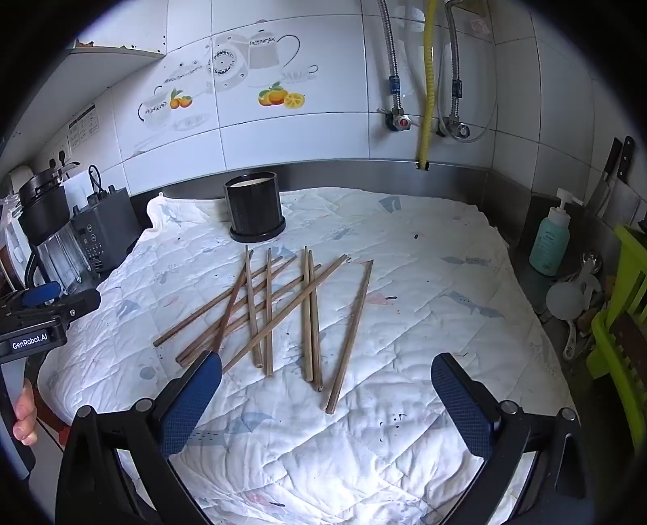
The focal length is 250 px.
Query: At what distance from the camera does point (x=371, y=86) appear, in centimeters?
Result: Roughly 40.2 cm from the viewpoint.
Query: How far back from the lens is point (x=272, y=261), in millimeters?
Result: Around 390 mm.
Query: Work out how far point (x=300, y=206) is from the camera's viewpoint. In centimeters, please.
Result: I'd say 53.0 cm.
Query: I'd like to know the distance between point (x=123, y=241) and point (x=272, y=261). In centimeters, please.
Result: ~40.8 cm
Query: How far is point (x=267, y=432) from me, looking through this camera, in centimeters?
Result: I'd estimate 17.9 cm.
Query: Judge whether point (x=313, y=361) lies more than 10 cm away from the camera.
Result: yes
